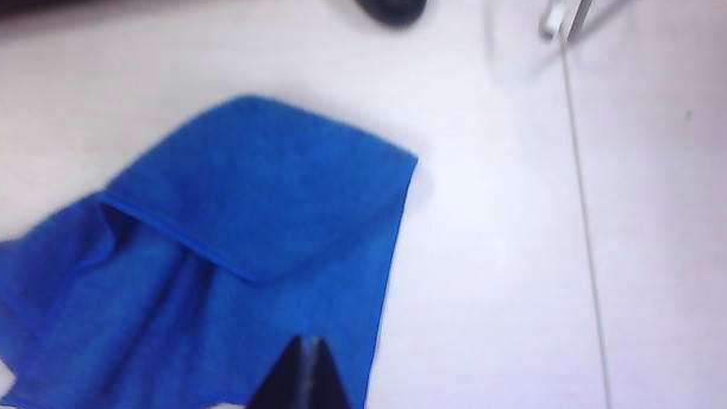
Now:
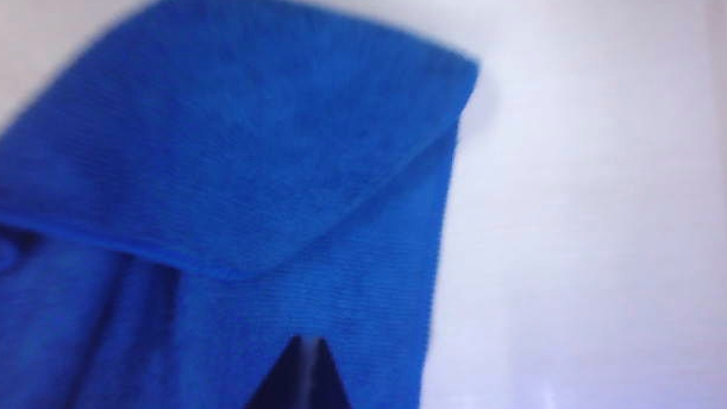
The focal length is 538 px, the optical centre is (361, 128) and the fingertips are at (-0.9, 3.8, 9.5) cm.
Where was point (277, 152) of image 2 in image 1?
[287, 196]
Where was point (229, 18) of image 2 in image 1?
[268, 114]
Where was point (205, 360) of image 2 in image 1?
[224, 332]
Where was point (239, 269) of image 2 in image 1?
[255, 272]
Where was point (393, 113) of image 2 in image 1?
[362, 181]
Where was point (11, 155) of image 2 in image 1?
[137, 174]
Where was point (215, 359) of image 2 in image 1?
[231, 333]
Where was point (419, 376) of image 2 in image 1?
[368, 373]
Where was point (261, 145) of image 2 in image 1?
[277, 191]
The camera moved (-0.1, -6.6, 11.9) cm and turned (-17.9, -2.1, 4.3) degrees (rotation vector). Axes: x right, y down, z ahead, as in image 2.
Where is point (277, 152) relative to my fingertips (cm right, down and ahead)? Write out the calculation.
In image 1: (287, 196)
Lens distortion: small
Corrected for the turn = (287, 196) rotated by (17.9, 2.1, -4.3) degrees = (306, 31)
Parallax in y = 31 − 152 = -121 px
Pixels from centre = 31 − 128 = -97 px
Depth = (focal length × move down − pixels from centre × move ahead) ÷ parallax = (538 × (-6.6) − (-97) × 11.9) ÷ (-121) = (-3550.8 − (-1154.3)) ÷ (-121) = -2396.5 ÷ (-121) = 19.8 cm
Right of the camera = (x − centre x) × depth ÷ focal length = (277 − 361) × 19.8 ÷ 538 = -3.1 cm
Down from the camera = (y − centre y) × depth ÷ focal length = (152 − 128) × 19.8 ÷ 538 = 0.9 cm
Offset = (right, down, depth) − fingertips = (-3.1, 0.9, 19.8) − (-0.9, 3.8, 9.5) = (-2.2, -2.9, 10.3) cm
Would the fingertips close on that exact spot? no
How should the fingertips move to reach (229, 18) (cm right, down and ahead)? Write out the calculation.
In image 1: (268, 114)
Lens distortion: small
Corrected for the turn = (268, 114) rotated by (17.9, 2.1, -4.3) degrees = (276, -54)
Parallax in y = -54 − 18 = -72 px
Pixels from centre = -54 − 128 = -182 px
Depth = (focal length × move down − pixels from centre × move ahead) ÷ parallax = (538 × (-6.6) − (-182) × 11.9) ÷ (-72) = (-3550.8 − (-2165.8)) ÷ (-72) = -1385 ÷ (-72) = 19.2 cm
Right of the camera = (x − centre x) × depth ÷ focal length = (229 − 361) × 19.2 ÷ 538 = -4.7 cm
Down from the camera = (y − centre y) × depth ÷ focal length = (18 − 128) × 19.2 ÷ 538 = -3.9 cm
Offset = (right, down, depth) − fingertips = (-4.7, -3.9, 19.2) − (-0.9, 3.8, 9.5) = (-3.8, -7.7, 9.7) cm
Would the fingertips close on that exact spot? no
